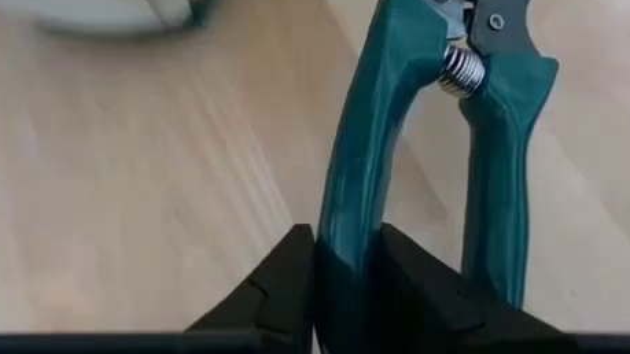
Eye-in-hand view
Prompt: Which is further off, the teal-handled pruning shears at (401,54) or the point at (125,37)?
Response: The point at (125,37)

Prompt: Measured from the camera, is the point at (456,306) farther than the point at (504,140)? True or false?
Response: False

Prompt: The point at (13,109) from the teal-handled pruning shears at (401,54), distance?
Response: Approximately 6.4 in

Prompt: How much distance separates the camera from the point at (13,109)?
Response: Approximately 6.9 in

Prompt: I'm trying to tell which is farther from the camera, the point at (611,312) or the point at (320,281).
Response: The point at (611,312)

Prompt: how far away is the point at (472,113) from the point at (125,37)
Response: Approximately 5.8 in

Prompt: I'd like the distance from the camera to the point at (472,113).
Response: Approximately 4.2 in

